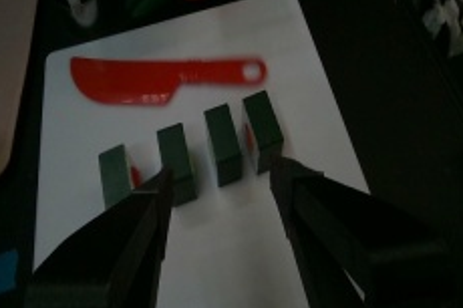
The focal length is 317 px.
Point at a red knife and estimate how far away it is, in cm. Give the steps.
Pixel: (159, 77)
Endpoints: (75, 81), (265, 81)
Size in the image = 265 - 75 = 190 px
Real size: about 18.8 cm
Distance = focal length * real size / size in the image = 317 * 18.8 / 190 = 31.4 cm
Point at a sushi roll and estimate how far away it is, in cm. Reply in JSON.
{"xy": [178, 157], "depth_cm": 23.7}
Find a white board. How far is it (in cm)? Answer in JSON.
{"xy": [341, 127], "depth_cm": 28.5}
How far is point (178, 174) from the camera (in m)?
0.233
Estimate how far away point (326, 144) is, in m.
0.280
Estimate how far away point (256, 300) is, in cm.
23.7
